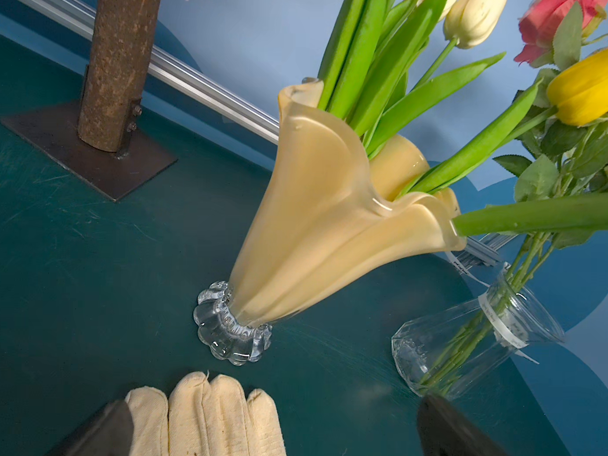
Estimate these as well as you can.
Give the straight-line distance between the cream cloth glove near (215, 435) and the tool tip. Around 0.168 m
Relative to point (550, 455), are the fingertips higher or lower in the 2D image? Higher
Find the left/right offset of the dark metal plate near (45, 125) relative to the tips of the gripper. 0.257 m left
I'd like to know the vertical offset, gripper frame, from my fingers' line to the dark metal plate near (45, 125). 0.037 m up
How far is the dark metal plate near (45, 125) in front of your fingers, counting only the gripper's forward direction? Around 0.281 m
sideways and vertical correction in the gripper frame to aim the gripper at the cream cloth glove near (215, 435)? 0.046 m left; 0.144 m down
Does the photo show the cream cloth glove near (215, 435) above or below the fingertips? Below
